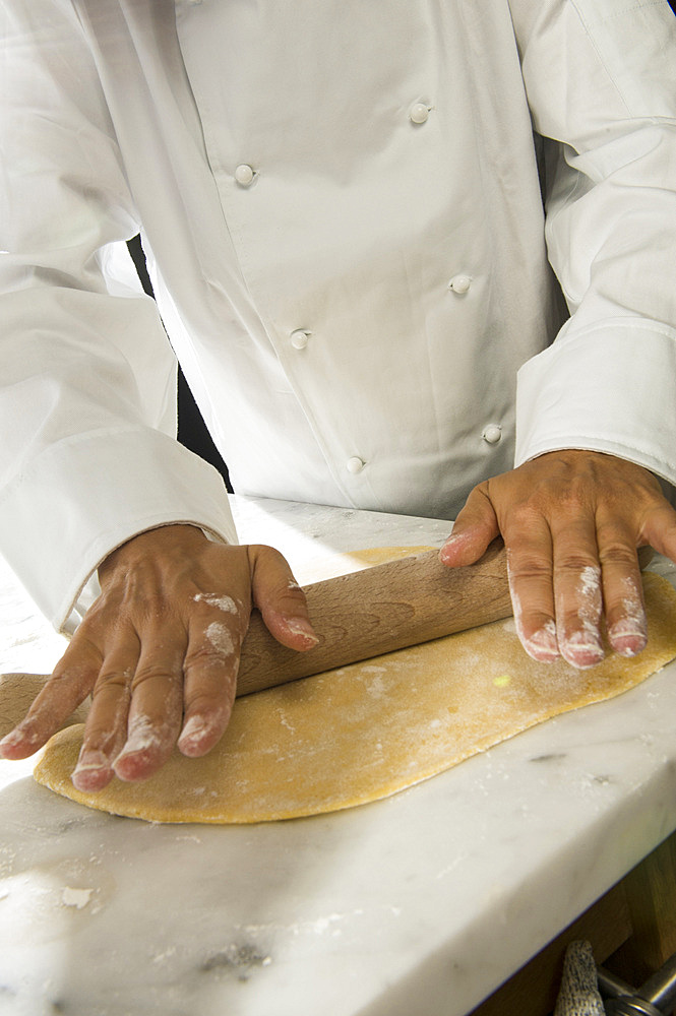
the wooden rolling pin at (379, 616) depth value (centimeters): 64.8
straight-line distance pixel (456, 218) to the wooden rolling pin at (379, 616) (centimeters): 36.2
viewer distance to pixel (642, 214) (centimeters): 76.2
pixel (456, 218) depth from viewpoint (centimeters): 84.9
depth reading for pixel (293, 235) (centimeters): 84.3
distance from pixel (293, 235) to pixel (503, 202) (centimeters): 17.7
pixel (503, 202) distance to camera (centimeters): 87.6
